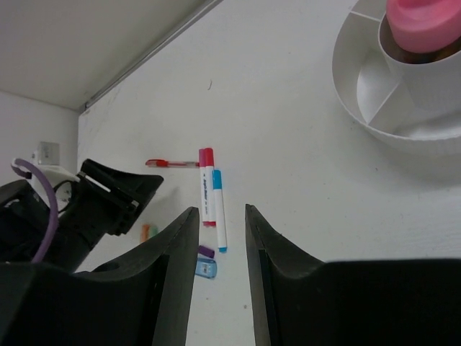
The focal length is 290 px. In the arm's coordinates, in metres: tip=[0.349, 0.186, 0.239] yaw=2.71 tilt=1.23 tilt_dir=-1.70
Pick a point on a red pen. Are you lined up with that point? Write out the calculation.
Red pen: at (155, 162)
Going straight down, the gripper lands at: (355, 228)
Gap right in the picture ≈ -0.339 m
Gap up in the picture ≈ 0.138 m
Picture right, in the arm's axes = (cos(yaw), sin(yaw)) = (cos(2.71), sin(2.71)) = (-0.908, 0.418)
Picture up, in the arm's axes = (-sin(yaw), cos(yaw)) = (-0.418, -0.908)
Move = gap right × picture right + gap up × picture up = -0.339 × (-0.908, 0.418) + 0.138 × (-0.418, -0.908) = (0.250, -0.267) m
New position = tip + move = (0.349, 0.186) + (0.250, -0.267) = (0.599, -0.081) m
Length of the move = √(0.250² + (-0.267)²) = 0.366 m
Lined up (within 0.02 m)? 0.366 ≥ 0.02, so no
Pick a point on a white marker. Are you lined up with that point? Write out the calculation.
White marker: at (217, 173)
Going straight down, the gripper lands at: (355, 228)
Gap right in the picture ≈ -0.190 m
Gap up in the picture ≈ 0.092 m
Picture right, in the arm's axes = (cos(yaw), sin(yaw)) = (cos(2.71), sin(2.71)) = (-0.908, 0.418)
Picture up, in the arm's axes = (-sin(yaw), cos(yaw)) = (-0.418, -0.908)
Move = gap right × picture right + gap up × picture up = -0.190 × (-0.908, 0.418) + 0.092 × (-0.418, -0.908) = (0.134, -0.163) m
New position = tip + move = (0.349, 0.186) + (0.134, -0.163) = (0.483, 0.023) m
Length of the move = √(0.134² + (-0.163)²) = 0.211 m
Lined up (within 0.02 m)? 0.211 ≥ 0.02, so no
